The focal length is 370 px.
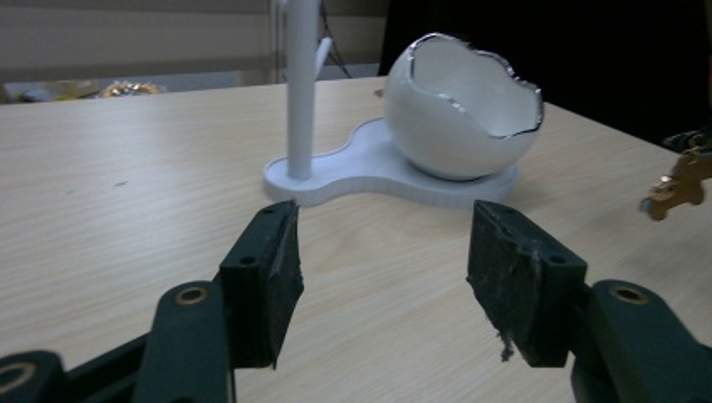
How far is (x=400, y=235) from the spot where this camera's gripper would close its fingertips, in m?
0.159

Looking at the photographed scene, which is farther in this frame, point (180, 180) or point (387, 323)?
point (180, 180)

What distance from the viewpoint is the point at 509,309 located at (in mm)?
82

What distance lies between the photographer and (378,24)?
1881 millimetres

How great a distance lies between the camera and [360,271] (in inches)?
9.22

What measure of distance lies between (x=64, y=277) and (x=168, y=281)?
5.5cm

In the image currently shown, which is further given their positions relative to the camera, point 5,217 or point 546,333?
point 5,217

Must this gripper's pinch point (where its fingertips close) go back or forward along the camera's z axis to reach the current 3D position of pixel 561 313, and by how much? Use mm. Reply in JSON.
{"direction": "back", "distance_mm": 41}

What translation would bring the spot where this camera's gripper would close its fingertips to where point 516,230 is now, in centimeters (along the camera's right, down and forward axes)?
(2.8, -0.1, -2.9)

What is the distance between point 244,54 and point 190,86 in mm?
273

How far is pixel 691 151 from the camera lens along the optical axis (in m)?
0.238

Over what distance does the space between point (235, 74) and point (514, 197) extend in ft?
5.203

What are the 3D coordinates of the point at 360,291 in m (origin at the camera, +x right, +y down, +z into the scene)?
(0.003, 0.054, 0.221)

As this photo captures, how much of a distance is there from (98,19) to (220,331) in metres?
1.586

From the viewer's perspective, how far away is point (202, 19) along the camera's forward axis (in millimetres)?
1433

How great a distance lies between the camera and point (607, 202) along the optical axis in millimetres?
348

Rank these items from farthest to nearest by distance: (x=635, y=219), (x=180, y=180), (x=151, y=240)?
1. (x=635, y=219)
2. (x=180, y=180)
3. (x=151, y=240)

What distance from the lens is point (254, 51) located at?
163.2cm

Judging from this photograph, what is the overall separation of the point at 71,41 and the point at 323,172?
1401 mm

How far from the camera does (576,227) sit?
306 mm

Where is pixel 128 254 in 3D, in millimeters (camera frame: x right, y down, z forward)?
(-139, 32, 222)

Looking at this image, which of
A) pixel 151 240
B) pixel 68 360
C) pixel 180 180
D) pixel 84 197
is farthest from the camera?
pixel 180 180

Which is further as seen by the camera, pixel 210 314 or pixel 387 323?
pixel 387 323

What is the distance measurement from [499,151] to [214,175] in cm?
23.0

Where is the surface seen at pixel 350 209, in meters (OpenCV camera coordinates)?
(-0.005, 0.006, 0.290)

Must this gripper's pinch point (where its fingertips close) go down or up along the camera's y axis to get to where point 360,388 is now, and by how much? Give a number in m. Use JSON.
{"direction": "down", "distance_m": 0.080}

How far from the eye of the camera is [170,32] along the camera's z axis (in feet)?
4.564
